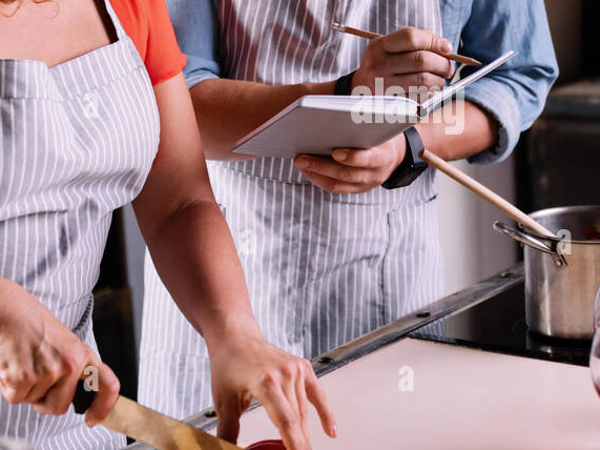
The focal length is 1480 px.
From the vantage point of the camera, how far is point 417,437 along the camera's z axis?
1.72 metres

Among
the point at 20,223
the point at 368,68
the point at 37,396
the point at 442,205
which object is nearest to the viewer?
the point at 37,396

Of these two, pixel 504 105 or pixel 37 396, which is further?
pixel 504 105

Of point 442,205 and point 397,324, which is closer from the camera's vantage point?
point 397,324

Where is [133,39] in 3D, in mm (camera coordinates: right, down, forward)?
(-219, -246, 1964)

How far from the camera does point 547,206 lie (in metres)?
4.31

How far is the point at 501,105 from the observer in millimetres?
2487

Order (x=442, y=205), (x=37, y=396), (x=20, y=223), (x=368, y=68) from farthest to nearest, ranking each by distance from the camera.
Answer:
1. (x=442, y=205)
2. (x=368, y=68)
3. (x=20, y=223)
4. (x=37, y=396)

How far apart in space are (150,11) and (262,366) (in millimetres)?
590

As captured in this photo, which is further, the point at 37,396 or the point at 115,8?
the point at 115,8

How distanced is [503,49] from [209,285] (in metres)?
0.92

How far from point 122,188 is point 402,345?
45cm

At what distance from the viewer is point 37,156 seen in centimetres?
181

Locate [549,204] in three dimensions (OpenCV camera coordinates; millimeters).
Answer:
(727, -59, 4277)

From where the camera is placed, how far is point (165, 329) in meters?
2.51

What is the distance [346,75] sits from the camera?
2.34m

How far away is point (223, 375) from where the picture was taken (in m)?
1.70

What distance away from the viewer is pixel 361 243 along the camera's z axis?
97.8 inches

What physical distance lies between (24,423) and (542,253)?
2.34 feet

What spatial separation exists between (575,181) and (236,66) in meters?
1.94

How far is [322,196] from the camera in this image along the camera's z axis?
2.47 metres

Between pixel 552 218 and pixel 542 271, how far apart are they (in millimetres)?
107

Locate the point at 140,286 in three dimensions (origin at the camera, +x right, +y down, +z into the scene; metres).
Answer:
(-0.39, 0.15, 3.69)
